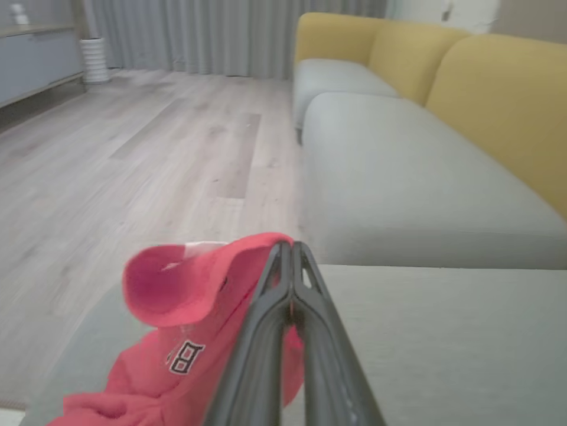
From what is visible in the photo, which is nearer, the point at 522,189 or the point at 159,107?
the point at 522,189

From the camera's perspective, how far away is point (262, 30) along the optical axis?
3269 mm

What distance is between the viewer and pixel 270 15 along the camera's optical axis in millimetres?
3182

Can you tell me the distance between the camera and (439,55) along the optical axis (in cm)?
143.2

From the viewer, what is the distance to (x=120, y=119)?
200.8 cm

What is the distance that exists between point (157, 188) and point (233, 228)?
1.495 ft

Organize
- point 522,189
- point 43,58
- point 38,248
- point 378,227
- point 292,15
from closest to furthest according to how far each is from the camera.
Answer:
point 378,227, point 522,189, point 38,248, point 43,58, point 292,15

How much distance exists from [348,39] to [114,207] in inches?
90.52

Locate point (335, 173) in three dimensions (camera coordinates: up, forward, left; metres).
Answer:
(0.110, 0.799, -0.142)

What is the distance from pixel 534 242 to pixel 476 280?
12.35 inches

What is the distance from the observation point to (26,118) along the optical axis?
1.930 metres

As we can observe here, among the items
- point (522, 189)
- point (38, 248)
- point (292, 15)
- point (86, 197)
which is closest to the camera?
point (522, 189)

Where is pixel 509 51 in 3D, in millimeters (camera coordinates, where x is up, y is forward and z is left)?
(569, 986, -795)

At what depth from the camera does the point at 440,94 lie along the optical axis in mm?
1379

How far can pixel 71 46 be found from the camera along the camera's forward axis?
7.472 feet

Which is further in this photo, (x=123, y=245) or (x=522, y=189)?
(x=123, y=245)

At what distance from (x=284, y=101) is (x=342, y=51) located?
25.45 inches

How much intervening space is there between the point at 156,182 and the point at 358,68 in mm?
1691

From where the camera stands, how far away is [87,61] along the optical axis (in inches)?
104.24

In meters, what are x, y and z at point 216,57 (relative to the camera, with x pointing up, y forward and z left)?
(1.808, 3.423, 0.781)

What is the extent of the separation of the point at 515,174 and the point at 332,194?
0.619 meters

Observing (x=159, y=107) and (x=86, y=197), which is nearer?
(x=86, y=197)

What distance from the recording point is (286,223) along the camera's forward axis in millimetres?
1158
